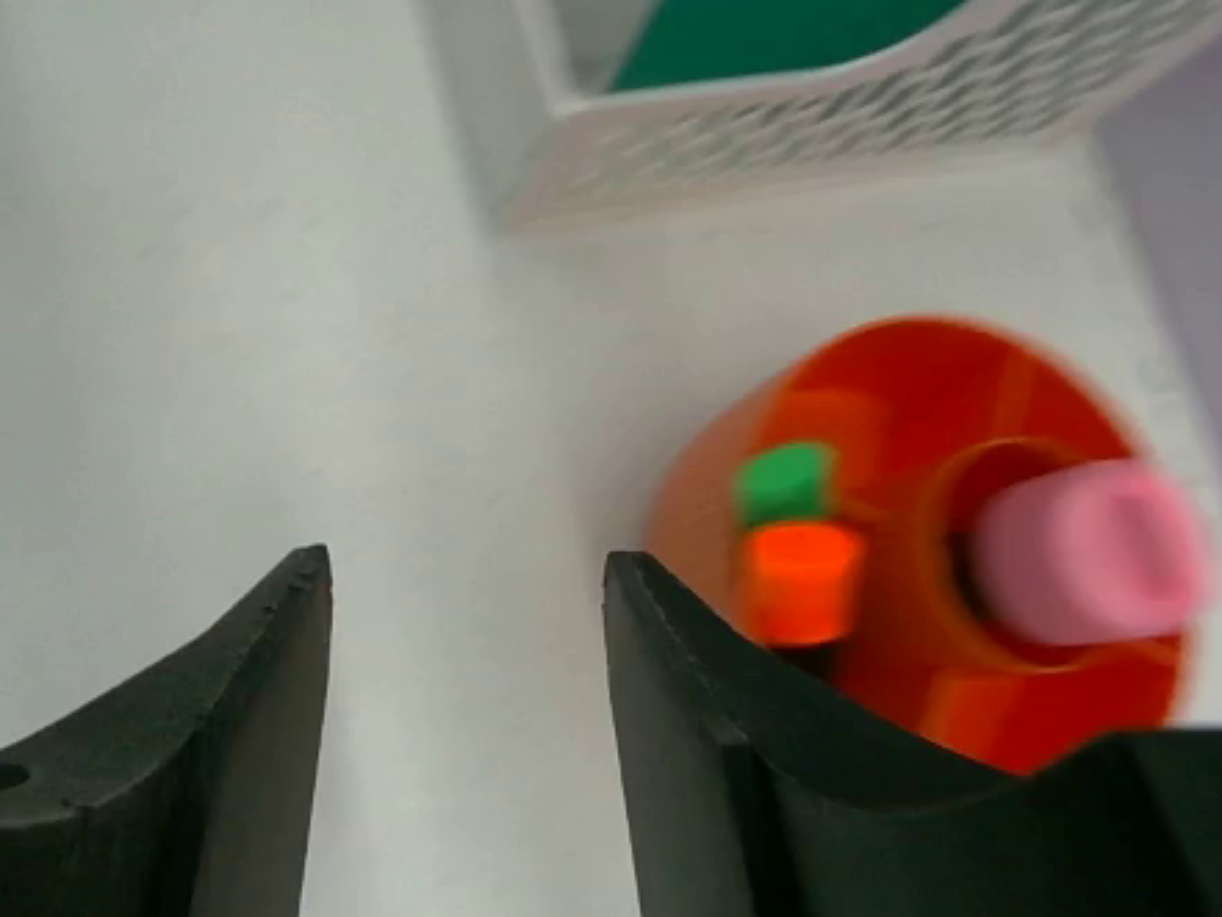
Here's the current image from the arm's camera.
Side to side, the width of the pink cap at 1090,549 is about 5.0 cm.
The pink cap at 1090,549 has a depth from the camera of 24.4 cm.
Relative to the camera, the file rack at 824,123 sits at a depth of 38.5 cm.
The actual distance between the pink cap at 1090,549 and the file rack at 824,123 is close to 19.4 cm.
